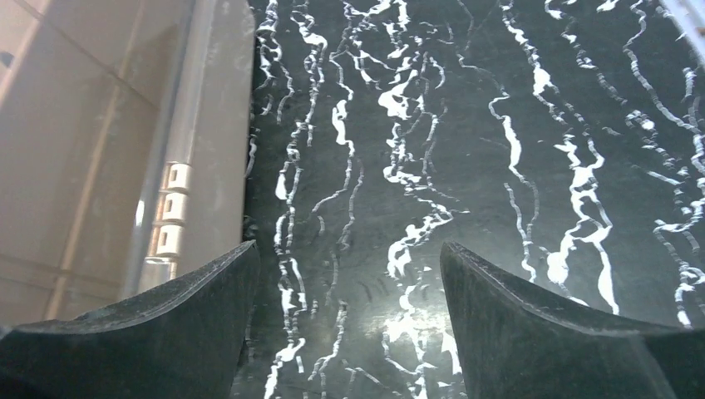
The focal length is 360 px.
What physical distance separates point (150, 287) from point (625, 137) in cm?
32.7

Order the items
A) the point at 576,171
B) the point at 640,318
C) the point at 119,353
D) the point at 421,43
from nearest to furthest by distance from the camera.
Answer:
the point at 119,353, the point at 640,318, the point at 576,171, the point at 421,43

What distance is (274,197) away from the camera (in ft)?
1.059

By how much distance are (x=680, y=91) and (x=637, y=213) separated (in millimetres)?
109

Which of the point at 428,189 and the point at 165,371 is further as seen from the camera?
the point at 428,189

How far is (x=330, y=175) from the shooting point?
31.7 cm

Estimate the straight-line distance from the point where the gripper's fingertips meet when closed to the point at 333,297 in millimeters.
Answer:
131

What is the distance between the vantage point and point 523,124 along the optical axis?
28.9cm

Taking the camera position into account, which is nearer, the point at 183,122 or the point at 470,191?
the point at 183,122

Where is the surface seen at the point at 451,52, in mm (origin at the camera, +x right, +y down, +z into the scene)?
(94, -143, 342)

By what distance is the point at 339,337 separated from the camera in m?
0.254

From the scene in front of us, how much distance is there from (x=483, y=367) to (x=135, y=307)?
91mm

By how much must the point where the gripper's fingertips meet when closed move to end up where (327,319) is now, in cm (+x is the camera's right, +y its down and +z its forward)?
(-1.1, 6.7, 11.3)

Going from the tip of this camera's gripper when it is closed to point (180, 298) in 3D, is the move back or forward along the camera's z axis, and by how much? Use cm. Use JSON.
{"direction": "back", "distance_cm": 6.4}

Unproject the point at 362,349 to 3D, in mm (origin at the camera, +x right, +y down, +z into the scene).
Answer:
(6, 101, 247)

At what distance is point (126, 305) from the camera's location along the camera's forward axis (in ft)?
0.270

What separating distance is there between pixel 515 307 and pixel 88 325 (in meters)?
0.085

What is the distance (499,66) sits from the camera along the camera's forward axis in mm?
320

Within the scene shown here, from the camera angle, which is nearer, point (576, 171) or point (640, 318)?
point (640, 318)

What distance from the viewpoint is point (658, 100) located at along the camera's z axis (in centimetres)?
26.8

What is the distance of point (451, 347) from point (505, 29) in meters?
0.288

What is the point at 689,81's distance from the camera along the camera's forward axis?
0.880 feet

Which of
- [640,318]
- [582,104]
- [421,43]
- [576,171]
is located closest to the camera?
[640,318]

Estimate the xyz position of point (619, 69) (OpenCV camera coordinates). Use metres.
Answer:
(0.215, -0.108, 0.288)

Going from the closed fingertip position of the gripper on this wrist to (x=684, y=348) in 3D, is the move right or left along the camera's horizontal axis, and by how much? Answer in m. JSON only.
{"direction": "right", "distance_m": 0.048}

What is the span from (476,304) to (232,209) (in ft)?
0.701

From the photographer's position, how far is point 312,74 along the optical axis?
380mm
